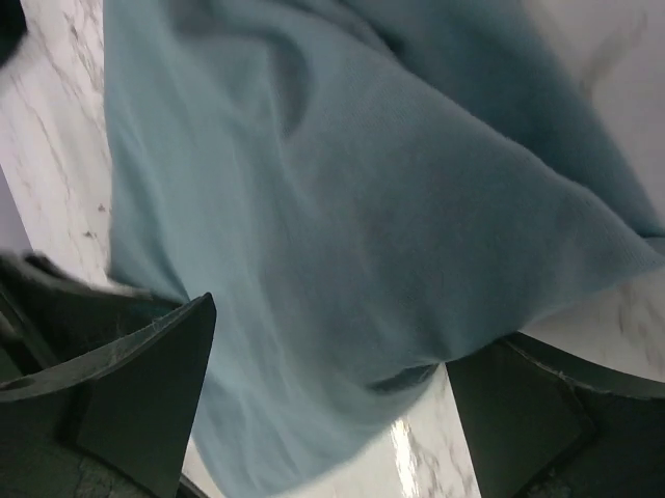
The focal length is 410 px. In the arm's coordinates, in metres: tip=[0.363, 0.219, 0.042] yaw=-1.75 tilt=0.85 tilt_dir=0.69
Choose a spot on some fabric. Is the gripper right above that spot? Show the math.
Fabric: pixel (389, 186)
Where the gripper would land: (325, 306)
Error right in the picture ≈ 0.023 m
Error up in the picture ≈ 0.047 m
Picture right, in the arm's axes = (cos(yaw), sin(yaw)) = (cos(-1.75), sin(-1.75)) = (-0.178, -0.984)
Picture up, in the arm's axes = (-sin(yaw), cos(yaw)) = (0.984, -0.178)
Move = error right × picture right + error up × picture up = 0.023 × (-0.178, -0.984) + 0.047 × (0.984, -0.178) = (0.042, -0.031) m
Goal = tip + move = (0.363, 0.219) + (0.042, -0.031) = (0.405, 0.188) m
Length of the move = √(0.042² + (-0.031)²) = 0.052 m
Lined up (within 0.02 m)? 0.052 ≥ 0.02, so no
